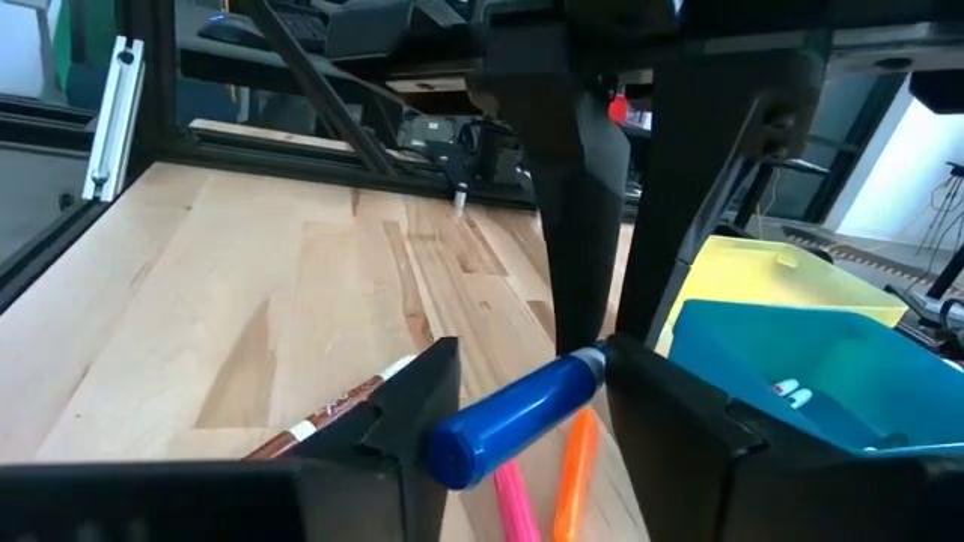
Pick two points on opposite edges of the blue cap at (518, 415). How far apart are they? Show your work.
Physical size ≈ 1.0 cm
Edge pixels: (503, 388), (533, 440)
Size in the image = √((533 - 503)² + (440 - 388)²) = 60 px
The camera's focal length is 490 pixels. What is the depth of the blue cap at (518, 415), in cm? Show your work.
Distance = focal length · physical size / size in the image = 490 · 1.0 / 60 = 8.2 cm
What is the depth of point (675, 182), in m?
0.12
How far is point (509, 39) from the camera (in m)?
0.13
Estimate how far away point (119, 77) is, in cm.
41.2
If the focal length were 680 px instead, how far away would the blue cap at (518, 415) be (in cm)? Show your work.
Distance = focal length · physical size / size in the image = 680 · 1.0 / 60 = 11.3 cm
